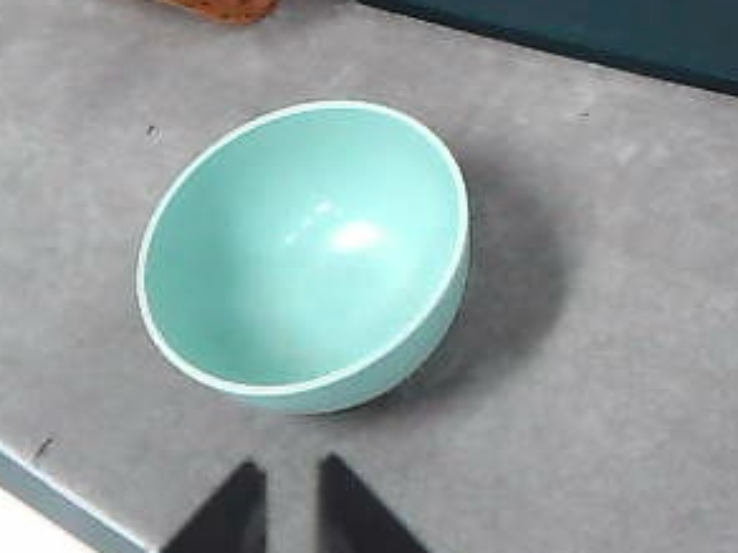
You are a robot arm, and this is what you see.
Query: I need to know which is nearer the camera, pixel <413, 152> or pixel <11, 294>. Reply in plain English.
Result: When pixel <413, 152> and pixel <11, 294> are compared by distance to the camera, the closer is pixel <413, 152>.
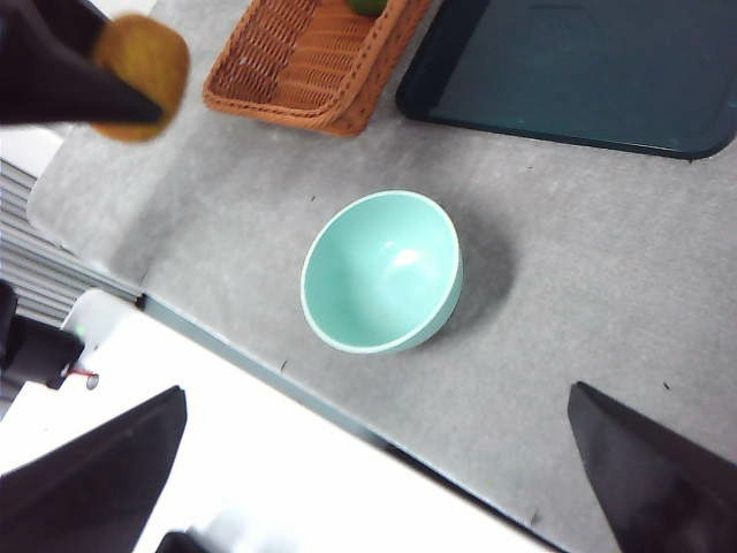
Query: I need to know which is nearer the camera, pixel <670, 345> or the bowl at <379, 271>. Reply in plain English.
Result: When pixel <670, 345> and the bowl at <379, 271> are compared by distance to the camera, the closer is pixel <670, 345>.
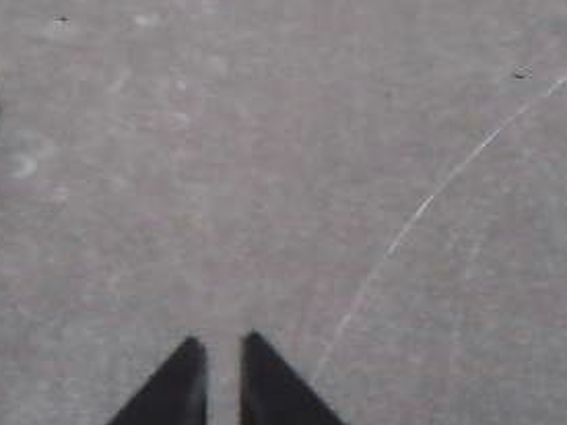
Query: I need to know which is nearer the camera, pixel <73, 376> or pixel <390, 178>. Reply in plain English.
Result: When pixel <73, 376> and pixel <390, 178> are compared by distance to the camera, the closer is pixel <73, 376>.
